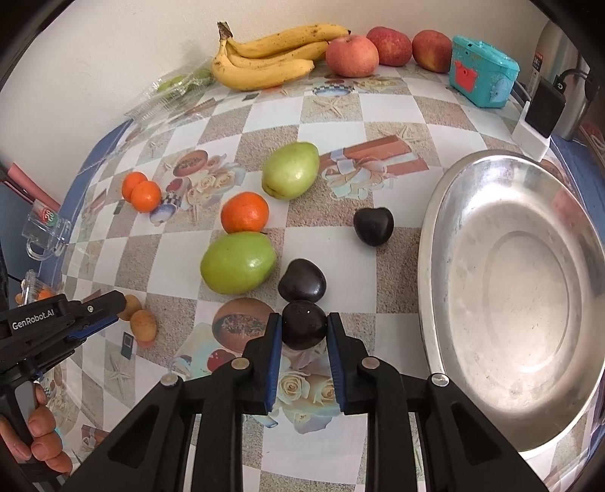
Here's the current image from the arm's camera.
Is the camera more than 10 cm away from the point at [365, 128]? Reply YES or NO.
YES
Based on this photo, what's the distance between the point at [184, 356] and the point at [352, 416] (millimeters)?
127
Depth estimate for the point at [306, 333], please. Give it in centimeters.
11.2
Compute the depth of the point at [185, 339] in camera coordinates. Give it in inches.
6.1
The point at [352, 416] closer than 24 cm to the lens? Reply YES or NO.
YES
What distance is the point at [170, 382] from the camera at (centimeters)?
6.1
